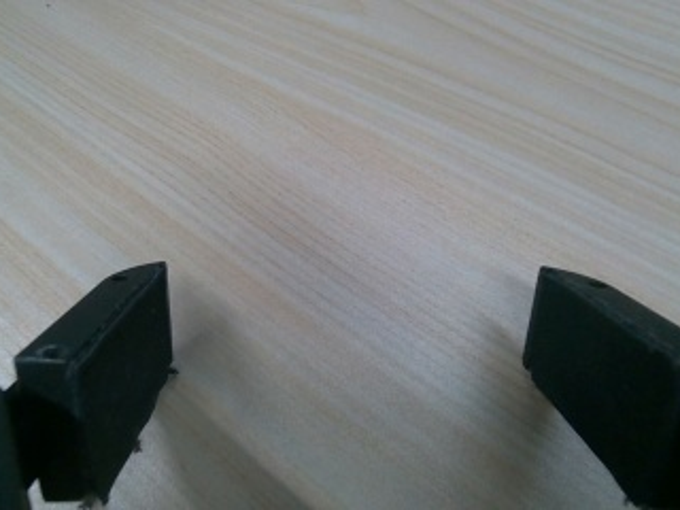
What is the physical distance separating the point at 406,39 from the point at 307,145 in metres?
0.058

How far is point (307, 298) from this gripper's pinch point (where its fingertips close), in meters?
0.009

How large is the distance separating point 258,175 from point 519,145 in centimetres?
7.8

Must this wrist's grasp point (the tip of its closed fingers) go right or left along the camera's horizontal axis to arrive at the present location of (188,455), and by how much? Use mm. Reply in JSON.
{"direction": "left", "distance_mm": 32}

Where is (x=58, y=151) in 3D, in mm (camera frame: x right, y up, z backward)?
(-84, 31, -130)

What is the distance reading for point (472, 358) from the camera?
0.361 ft

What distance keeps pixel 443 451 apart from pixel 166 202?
0.093 m

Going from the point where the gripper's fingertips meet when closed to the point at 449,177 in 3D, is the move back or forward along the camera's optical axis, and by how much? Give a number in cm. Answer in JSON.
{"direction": "forward", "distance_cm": 2.1}

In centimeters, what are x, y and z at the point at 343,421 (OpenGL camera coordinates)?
(0.1, -3.7, -10.1)

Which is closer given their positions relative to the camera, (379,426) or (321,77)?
(379,426)

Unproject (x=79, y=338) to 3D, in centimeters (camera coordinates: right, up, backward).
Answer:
(-3.6, -1.2, -6.0)

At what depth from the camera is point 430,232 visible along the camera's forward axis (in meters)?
0.125

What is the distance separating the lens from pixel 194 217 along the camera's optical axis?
0.404 feet

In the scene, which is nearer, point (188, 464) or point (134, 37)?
point (188, 464)

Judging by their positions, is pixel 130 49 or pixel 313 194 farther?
pixel 130 49

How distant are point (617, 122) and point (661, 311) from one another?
0.202ft

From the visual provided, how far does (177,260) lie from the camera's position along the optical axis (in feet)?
0.384

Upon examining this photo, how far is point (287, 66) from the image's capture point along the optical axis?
0.152m

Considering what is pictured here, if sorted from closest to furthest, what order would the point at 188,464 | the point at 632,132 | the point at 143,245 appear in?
the point at 188,464 < the point at 143,245 < the point at 632,132

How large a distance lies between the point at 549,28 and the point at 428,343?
4.95 inches

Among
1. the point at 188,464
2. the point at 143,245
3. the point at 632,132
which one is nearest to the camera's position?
the point at 188,464

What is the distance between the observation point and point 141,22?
0.521ft

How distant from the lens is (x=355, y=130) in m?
0.140

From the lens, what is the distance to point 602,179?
0.137m

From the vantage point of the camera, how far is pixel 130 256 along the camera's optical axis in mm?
117

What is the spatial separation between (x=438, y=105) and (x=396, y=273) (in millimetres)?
61

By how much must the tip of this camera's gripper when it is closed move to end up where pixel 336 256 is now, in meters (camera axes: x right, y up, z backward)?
(-0.001, 0.006, -0.008)
